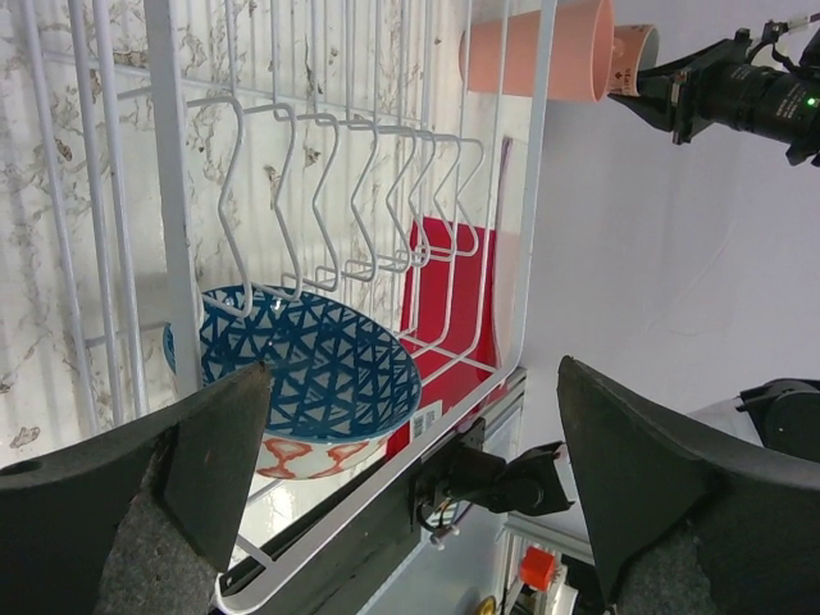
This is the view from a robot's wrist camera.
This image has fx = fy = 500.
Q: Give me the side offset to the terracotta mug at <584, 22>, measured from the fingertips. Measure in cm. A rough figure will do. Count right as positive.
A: 14
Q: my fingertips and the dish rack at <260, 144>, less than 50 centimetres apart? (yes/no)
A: yes
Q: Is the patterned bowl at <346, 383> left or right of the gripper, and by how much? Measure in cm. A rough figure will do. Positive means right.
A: -4
